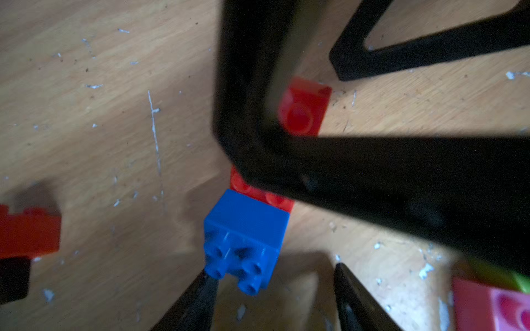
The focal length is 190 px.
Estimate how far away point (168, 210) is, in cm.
10.9
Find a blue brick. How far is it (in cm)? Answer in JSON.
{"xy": [236, 246], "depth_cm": 7.6}
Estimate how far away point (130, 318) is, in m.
0.096
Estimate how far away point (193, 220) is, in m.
0.107
